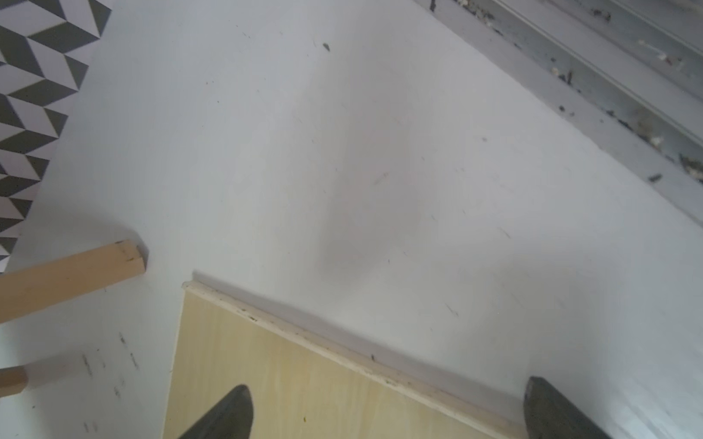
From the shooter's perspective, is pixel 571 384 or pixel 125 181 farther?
pixel 125 181

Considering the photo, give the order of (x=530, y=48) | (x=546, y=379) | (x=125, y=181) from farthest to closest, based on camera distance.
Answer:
(x=125, y=181)
(x=530, y=48)
(x=546, y=379)

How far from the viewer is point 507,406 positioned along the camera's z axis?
0.09 m

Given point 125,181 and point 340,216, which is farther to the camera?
point 125,181

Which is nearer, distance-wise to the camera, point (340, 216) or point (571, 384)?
point (571, 384)

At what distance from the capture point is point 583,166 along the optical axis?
92 millimetres

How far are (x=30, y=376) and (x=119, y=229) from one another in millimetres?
188

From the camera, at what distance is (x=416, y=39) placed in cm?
12.2

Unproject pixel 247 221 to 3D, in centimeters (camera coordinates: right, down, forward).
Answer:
(-5.5, 0.2, 15.6)

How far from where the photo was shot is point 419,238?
111 mm

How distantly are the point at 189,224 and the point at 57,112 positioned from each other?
0.23 meters

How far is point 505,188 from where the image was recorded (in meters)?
0.10

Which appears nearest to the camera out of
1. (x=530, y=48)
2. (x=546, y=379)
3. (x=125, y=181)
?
(x=546, y=379)

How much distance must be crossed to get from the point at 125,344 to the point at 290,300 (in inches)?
6.16

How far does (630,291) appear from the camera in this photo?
82 millimetres

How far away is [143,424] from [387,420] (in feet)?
0.58

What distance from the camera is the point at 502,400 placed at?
94mm

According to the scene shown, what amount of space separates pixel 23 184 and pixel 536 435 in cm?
45.2

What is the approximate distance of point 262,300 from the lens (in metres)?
0.15

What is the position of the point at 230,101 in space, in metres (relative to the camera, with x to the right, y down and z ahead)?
(-0.070, -0.063, 0.173)

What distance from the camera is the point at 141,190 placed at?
0.21 meters

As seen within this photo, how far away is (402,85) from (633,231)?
93 millimetres

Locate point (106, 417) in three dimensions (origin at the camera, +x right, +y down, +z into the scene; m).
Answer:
(-0.179, 0.135, 0.213)
